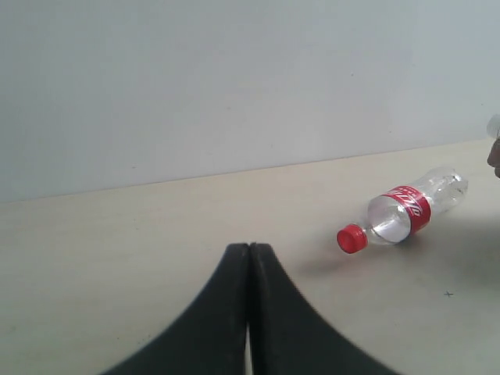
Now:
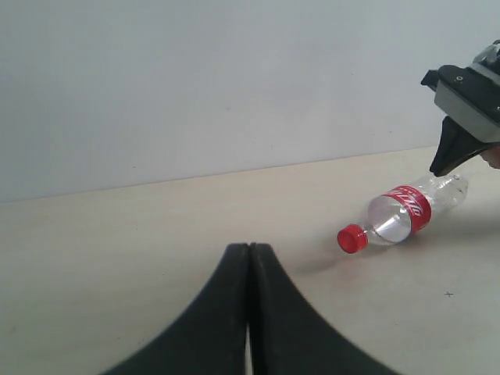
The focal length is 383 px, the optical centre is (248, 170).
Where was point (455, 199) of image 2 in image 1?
[454, 199]
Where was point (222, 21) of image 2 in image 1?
[221, 23]
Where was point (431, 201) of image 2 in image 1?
[431, 202]
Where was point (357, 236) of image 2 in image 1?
[356, 236]
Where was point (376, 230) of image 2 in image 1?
[376, 230]
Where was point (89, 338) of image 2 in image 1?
[89, 339]
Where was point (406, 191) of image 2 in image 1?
[406, 192]
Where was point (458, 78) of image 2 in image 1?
moved
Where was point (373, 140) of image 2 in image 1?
[373, 140]
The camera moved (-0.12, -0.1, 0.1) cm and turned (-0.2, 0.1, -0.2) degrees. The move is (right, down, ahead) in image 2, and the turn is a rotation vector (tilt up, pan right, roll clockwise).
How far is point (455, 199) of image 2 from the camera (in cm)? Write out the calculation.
Same point in image 1: (454, 199)
Lens distortion: small
Corrected for the turn = (454, 199) rotated by (0.2, -0.1, 0.2) degrees = (453, 198)
Shift in x = 453 - 455 = -2 px, too small to triangulate
Estimated depth ≈ 55.0 cm
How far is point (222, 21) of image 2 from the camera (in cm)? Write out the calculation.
Same point in image 1: (221, 23)
Lens distortion: small
Corrected for the turn = (221, 23) rotated by (0.2, -0.1, 0.2) degrees = (221, 21)
Shift in x = 221 - 222 = -1 px, too small to triangulate
Estimated depth ≈ 59.5 cm
